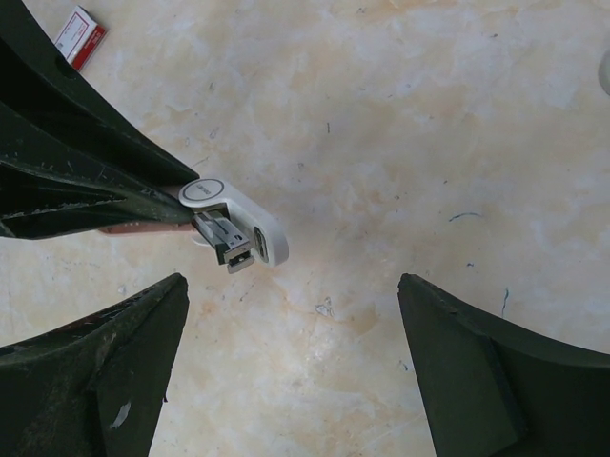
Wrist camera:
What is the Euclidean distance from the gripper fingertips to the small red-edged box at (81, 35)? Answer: 33.7 cm
